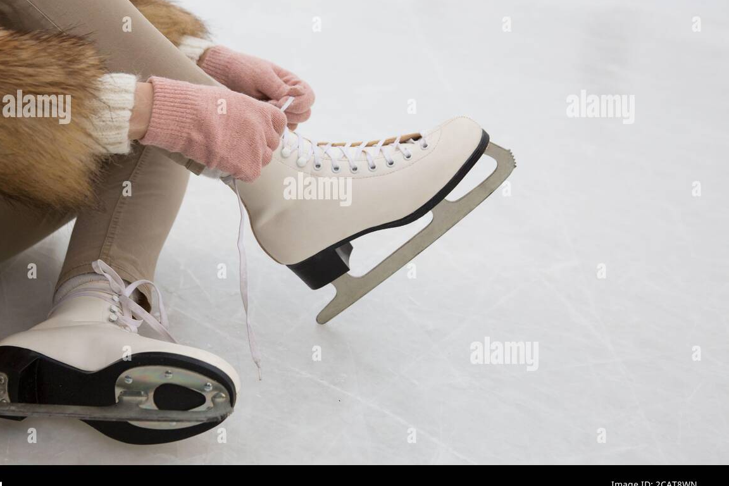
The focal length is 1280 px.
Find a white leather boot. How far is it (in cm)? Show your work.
Pixel: (364, 199)
Edges: (255, 233), (507, 152)
Span in the image = √((507 − 255)² + (233 − 152)²) = 265 px
Actual span ≈ 27.6 cm
Depth = focal length × actual span / span in the image = 1280 × 27.6 / 265 = 133.3 cm
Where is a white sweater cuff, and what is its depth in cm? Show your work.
Pixel: (115, 111)
Edges: (111, 152), (119, 73)
Span in the image = √((119 − 111)² + (152 − 73)²) = 79 px
Actual span ≈ 7.1 cm
Depth = focal length × actual span / span in the image = 1280 × 7.1 / 79 = 115.0 cm
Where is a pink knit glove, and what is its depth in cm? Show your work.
Pixel: (215, 129)
Edges: (152, 107), (277, 145)
Span in the image = √((277 − 152)² + (145 − 107)²) = 131 px
Actual span ≈ 11.9 cm
Depth = focal length × actual span / span in the image = 1280 × 11.9 / 131 = 116.3 cm
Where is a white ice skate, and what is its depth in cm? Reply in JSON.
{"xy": [103, 369], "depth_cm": 115.6}
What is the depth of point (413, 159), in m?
1.346
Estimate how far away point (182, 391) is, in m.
1.156
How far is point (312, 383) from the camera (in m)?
1.336
